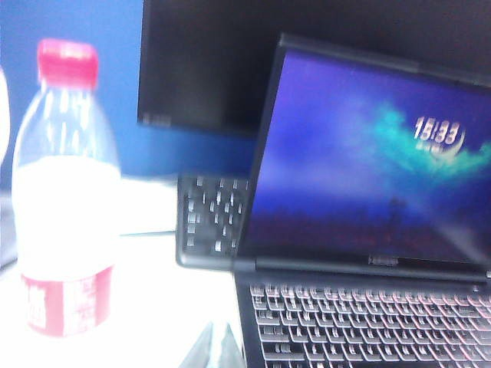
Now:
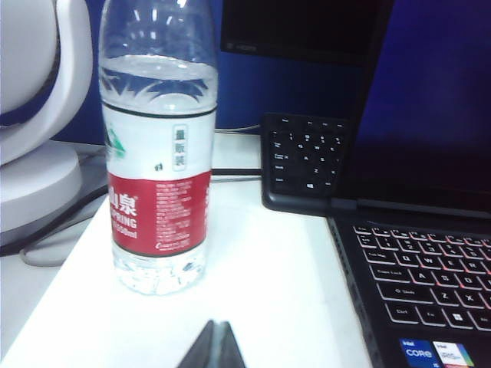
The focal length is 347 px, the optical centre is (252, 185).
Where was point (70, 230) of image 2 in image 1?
out of view
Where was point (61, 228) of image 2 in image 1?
out of view
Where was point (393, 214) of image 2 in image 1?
[285, 273]
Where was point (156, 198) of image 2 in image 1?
[62, 294]
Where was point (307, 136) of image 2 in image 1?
[218, 200]
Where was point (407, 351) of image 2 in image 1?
out of view
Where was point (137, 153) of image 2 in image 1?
[45, 259]
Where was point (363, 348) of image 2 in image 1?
out of view
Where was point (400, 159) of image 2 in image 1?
[288, 229]
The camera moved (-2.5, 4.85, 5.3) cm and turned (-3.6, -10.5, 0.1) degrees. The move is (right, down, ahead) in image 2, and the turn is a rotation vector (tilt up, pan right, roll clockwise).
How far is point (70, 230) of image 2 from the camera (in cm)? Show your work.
In image 1: out of view, so can't triangulate
Depth by eye: about 34.9 cm
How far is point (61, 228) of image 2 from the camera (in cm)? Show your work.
In image 1: out of view, so can't triangulate
Depth by eye: about 34.6 cm
